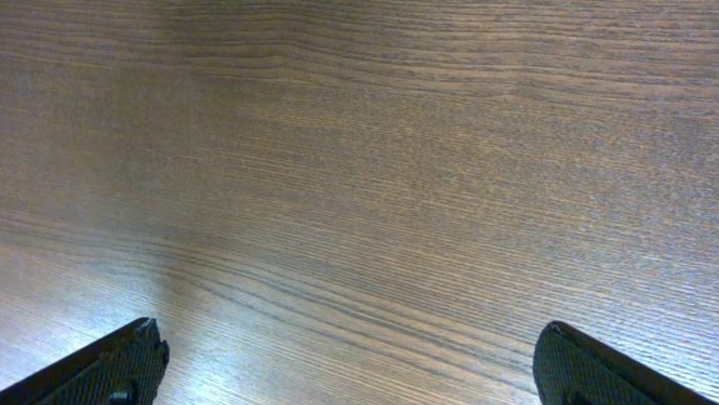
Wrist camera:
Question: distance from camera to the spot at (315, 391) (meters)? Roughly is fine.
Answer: 0.28 metres from the camera.

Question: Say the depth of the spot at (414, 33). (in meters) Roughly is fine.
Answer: That's 0.24 metres.

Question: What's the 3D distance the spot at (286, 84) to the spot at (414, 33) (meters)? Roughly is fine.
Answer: approx 0.09 metres

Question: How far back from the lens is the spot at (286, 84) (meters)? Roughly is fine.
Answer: Close to 0.27 metres.

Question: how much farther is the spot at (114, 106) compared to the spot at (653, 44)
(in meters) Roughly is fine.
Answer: It's 0.11 metres farther away.

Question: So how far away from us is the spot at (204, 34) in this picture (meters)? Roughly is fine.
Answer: Depth: 0.29 metres.

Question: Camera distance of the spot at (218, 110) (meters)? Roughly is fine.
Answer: Depth: 0.29 metres.

